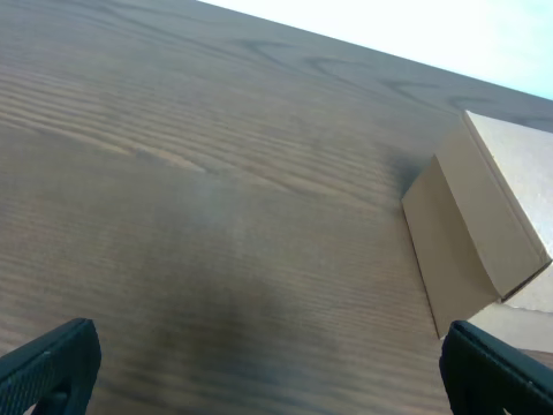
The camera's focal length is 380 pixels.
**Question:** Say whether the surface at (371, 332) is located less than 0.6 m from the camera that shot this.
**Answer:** Yes.

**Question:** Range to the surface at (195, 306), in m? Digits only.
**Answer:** 0.23

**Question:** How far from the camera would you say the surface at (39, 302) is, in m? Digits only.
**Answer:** 0.21

